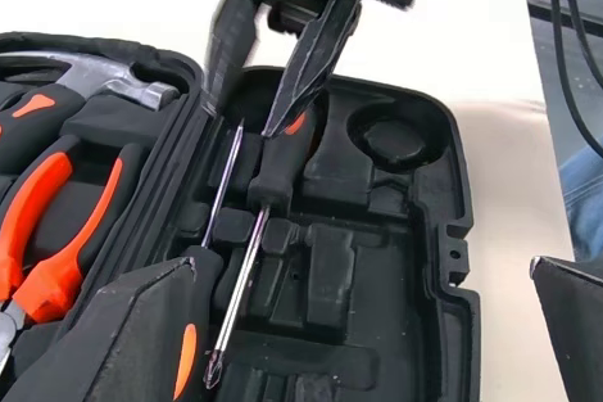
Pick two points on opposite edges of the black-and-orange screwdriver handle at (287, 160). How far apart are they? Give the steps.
Actual size ≈ 2.1 cm
Edge pixels: (263, 152), (302, 166)
Size in pixels = √((302 − 263)² + (166 − 152)²) = 41 px
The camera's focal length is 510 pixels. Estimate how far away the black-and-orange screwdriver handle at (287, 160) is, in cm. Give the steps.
Distance = focal length × actual size ÷ size in pixels = 510 × 2.1 ÷ 41 = 26.1 cm
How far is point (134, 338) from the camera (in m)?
0.072
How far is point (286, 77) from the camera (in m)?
0.226
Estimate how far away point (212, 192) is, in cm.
25.5
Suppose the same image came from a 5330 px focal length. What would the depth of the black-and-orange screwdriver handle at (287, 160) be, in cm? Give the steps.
Distance = focal length × actual size ÷ size in pixels = 5330 × 2.1 ÷ 41 = 273.0 cm
